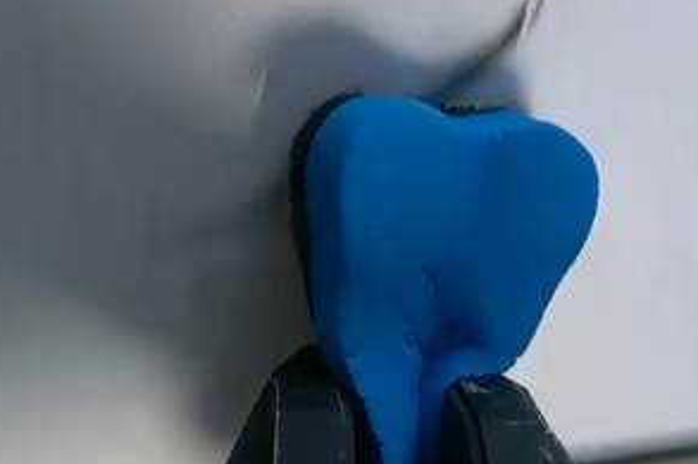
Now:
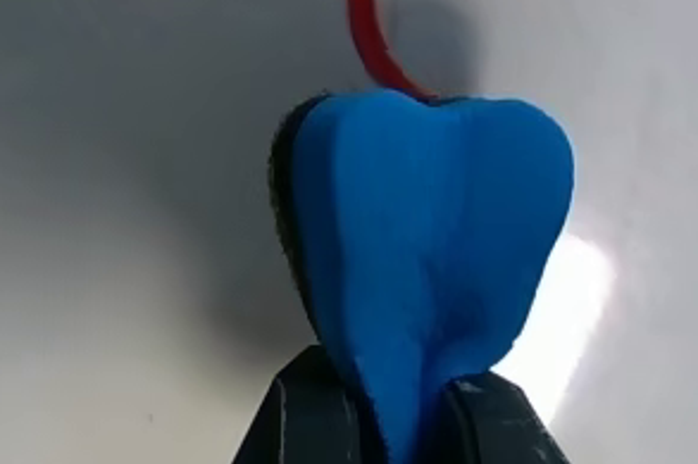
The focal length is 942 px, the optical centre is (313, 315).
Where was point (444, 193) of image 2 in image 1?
moved
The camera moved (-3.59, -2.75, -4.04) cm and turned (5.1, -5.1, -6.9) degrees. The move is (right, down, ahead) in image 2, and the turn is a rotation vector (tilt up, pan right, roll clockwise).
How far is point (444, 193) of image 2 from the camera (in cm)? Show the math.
Same point in image 1: it moved, so can't triangulate
Depth ≈ 10.8 cm
